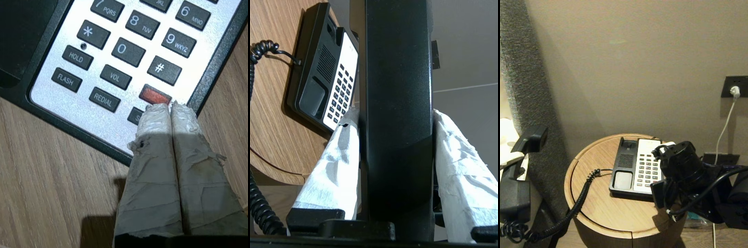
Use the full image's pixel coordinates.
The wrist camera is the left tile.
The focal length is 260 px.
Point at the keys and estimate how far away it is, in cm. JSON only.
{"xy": [129, 50], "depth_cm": 12.9}
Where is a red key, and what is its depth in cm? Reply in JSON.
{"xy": [154, 94], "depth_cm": 13.0}
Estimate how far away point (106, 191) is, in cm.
15.4
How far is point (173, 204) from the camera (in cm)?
7.4
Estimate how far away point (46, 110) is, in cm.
13.4
